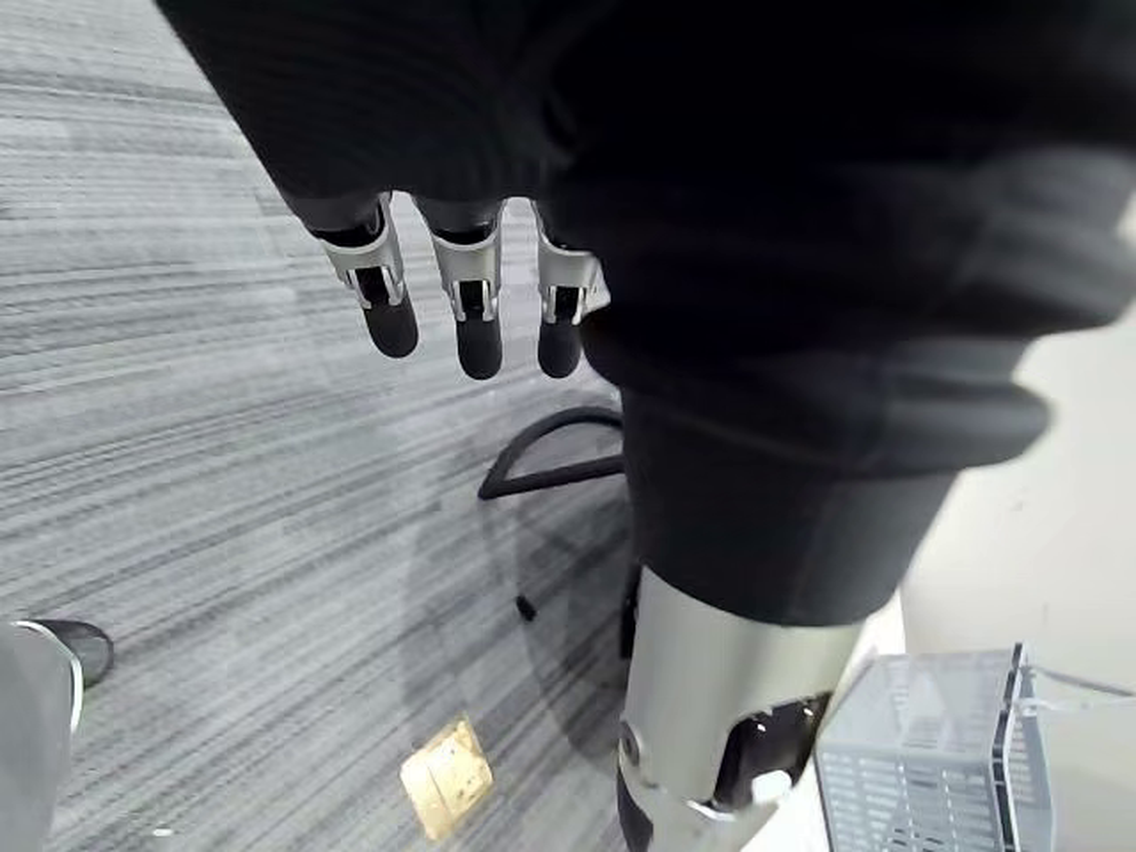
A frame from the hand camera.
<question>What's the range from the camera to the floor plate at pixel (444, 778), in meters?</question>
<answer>About 0.718 m.</answer>
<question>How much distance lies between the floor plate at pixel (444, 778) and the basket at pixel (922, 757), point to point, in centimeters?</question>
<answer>About 58.0 cm.</answer>
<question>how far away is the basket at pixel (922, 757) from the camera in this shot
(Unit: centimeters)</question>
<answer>About 59.1 cm.</answer>
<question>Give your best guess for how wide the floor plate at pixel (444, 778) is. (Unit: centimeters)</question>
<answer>About 11.0 cm.</answer>
